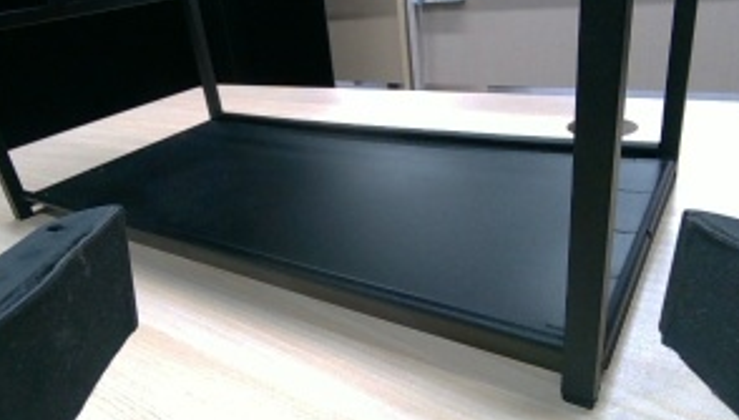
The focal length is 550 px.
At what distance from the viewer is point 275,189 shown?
0.381m

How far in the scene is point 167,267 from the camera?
1.037 ft

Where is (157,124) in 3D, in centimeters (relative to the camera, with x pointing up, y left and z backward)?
(9.9, 24.7, -62.0)

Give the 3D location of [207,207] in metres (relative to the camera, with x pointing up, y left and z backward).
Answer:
(0.002, 0.109, -0.362)

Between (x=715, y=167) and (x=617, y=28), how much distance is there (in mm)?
273

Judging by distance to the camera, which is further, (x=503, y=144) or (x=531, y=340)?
(x=503, y=144)

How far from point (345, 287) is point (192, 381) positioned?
0.078 m

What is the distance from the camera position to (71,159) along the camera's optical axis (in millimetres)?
528

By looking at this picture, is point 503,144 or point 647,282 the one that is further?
point 503,144

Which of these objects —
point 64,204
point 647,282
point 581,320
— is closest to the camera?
point 581,320

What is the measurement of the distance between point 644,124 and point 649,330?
10.66 inches

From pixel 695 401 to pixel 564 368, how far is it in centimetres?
4.5

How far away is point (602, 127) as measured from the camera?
154 millimetres

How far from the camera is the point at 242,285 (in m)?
0.291

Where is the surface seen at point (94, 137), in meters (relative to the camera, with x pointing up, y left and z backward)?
(0.082, 0.310, -0.596)

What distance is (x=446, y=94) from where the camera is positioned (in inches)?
24.37

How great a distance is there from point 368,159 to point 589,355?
0.249 meters

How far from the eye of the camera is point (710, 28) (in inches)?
55.66

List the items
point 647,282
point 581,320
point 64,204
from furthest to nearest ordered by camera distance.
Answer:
point 64,204, point 647,282, point 581,320

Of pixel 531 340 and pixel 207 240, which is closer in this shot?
pixel 531 340

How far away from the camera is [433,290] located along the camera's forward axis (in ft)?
0.819

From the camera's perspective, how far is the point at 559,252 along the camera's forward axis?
269 millimetres

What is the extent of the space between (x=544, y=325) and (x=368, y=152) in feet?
0.765
